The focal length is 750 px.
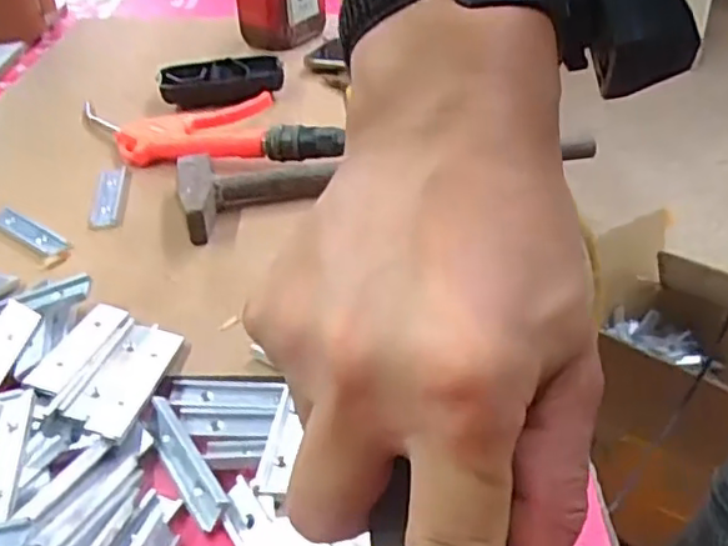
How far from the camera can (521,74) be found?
0.21m

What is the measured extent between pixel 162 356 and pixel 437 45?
260 mm

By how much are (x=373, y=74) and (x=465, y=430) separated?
4.38 inches

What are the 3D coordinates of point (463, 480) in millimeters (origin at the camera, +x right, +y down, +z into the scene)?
(22, 46, 166)

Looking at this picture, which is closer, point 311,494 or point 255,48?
point 311,494

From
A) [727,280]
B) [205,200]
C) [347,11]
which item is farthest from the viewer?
[727,280]

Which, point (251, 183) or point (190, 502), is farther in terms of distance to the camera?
point (251, 183)

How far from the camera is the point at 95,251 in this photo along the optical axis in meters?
0.49

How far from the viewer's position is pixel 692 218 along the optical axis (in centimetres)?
158.9

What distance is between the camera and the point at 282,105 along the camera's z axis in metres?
0.65

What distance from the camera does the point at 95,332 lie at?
41.1 cm

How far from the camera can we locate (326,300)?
0.598ft

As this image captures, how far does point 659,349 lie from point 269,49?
748mm

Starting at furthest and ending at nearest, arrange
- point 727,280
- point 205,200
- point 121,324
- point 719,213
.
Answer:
1. point 719,213
2. point 727,280
3. point 205,200
4. point 121,324

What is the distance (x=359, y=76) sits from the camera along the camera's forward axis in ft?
0.74

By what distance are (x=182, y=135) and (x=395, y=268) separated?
0.44 meters

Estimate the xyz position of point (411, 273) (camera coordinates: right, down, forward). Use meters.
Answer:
(0.011, 0.000, 0.177)

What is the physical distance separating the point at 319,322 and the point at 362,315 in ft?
0.04

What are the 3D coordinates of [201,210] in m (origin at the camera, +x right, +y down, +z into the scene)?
(-0.106, -0.041, 0.487)

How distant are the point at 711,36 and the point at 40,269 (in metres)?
2.24

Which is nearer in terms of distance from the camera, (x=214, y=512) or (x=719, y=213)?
(x=214, y=512)

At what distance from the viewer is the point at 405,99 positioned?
0.695ft

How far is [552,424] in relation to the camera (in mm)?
196
